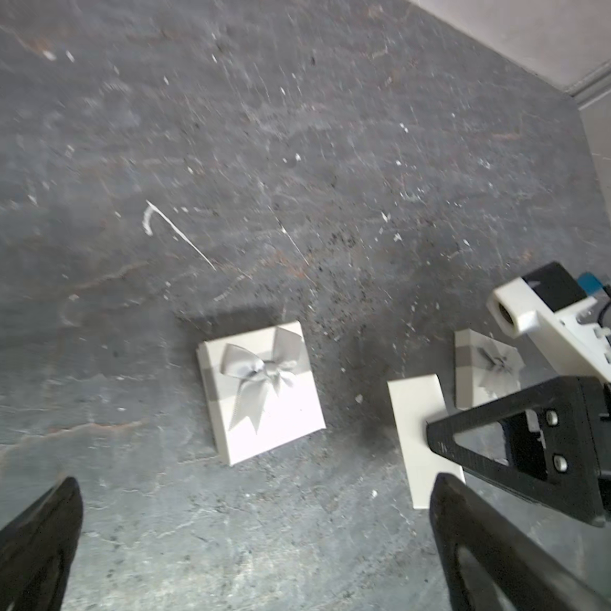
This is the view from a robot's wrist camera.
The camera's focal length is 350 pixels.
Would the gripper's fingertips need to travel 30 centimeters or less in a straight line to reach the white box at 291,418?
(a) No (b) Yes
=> (b)
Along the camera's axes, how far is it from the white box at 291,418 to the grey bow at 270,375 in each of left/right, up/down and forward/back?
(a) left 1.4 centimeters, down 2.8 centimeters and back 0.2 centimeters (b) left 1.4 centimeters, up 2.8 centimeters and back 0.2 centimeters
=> (b)
